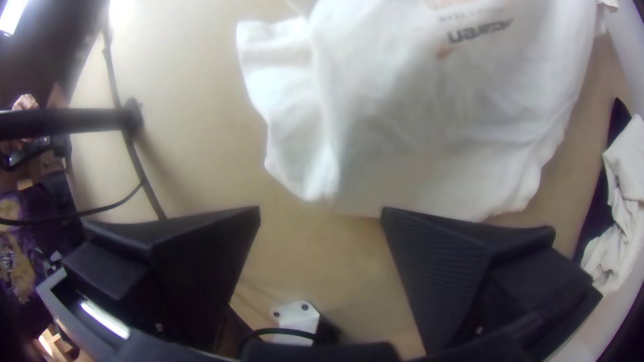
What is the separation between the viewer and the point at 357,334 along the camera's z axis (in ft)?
0.66

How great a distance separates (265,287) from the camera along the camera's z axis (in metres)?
0.21

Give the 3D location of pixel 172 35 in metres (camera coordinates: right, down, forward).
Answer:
(-0.175, -0.138, 0.199)

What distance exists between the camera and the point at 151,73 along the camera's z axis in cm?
20.9

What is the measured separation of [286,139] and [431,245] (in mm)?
85

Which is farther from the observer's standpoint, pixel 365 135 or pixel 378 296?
pixel 378 296

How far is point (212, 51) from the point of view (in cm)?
19.2

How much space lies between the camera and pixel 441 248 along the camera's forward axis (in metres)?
0.06

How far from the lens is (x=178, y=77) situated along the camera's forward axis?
202 mm

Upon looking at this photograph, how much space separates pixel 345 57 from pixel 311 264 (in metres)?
0.18

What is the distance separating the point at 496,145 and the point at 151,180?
36.5 centimetres

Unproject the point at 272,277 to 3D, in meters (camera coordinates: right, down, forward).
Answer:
(-0.052, 0.127, 0.207)

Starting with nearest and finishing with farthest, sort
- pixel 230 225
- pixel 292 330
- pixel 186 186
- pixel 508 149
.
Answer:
pixel 230 225 → pixel 508 149 → pixel 292 330 → pixel 186 186

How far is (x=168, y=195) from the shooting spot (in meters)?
0.22

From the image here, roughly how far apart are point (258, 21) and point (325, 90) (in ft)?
0.44

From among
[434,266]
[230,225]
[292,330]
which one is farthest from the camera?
[292,330]

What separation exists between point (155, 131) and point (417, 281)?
0.28m

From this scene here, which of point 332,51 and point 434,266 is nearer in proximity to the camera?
point 434,266

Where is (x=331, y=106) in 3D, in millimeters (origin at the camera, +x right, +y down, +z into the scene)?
(4, -21, 102)

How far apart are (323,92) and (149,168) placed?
9.71 inches

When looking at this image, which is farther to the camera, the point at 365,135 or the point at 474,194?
the point at 474,194

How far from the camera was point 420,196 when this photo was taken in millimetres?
172

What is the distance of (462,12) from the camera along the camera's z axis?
0.310 ft
